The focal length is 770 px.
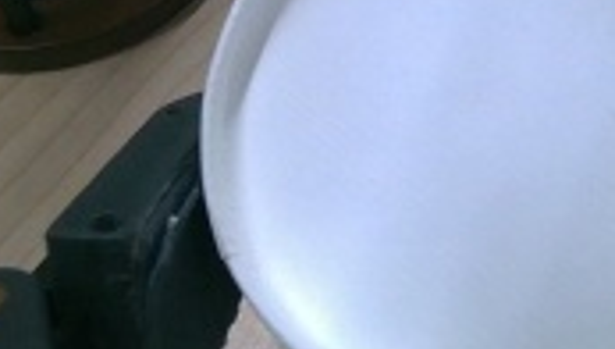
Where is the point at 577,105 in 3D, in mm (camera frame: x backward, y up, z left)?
(-69, 6, -25)

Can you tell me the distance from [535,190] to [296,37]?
0.027 meters

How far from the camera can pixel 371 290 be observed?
2.93 inches

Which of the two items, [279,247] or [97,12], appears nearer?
[279,247]

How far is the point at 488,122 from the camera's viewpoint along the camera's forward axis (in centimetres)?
7.1

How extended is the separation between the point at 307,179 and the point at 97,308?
22mm

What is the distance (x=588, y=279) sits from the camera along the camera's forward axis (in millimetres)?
70

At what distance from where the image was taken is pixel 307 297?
0.249ft

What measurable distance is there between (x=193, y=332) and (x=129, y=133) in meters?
0.134

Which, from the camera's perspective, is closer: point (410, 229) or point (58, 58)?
point (410, 229)

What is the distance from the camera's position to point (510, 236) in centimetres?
7.1

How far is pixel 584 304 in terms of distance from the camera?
0.070m

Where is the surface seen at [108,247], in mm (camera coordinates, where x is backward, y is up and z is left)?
(-70, -6, 17)

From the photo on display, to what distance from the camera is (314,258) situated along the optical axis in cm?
7.6

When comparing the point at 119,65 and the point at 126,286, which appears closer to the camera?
the point at 126,286

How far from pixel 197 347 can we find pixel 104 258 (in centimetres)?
1.7

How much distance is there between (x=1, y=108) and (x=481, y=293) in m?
0.170

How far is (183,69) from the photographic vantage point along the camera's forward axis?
0.714 feet

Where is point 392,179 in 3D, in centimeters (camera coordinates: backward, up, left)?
(-7.4, 0.0, -0.8)

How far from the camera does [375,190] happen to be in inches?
2.92

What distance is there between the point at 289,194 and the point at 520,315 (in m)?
0.025
